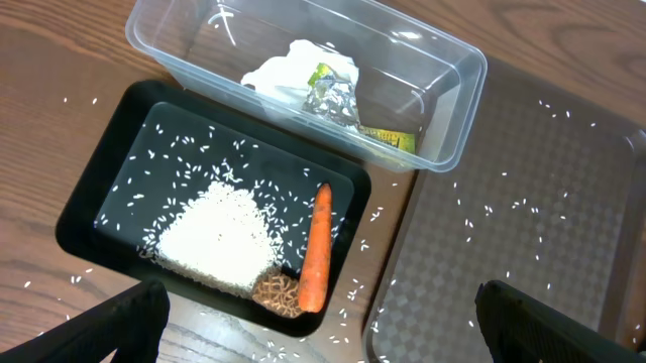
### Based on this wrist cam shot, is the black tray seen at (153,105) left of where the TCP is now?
yes

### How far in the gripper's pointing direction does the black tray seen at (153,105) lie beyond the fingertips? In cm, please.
Approximately 29.3 cm.

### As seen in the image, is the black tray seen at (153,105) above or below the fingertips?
Above.

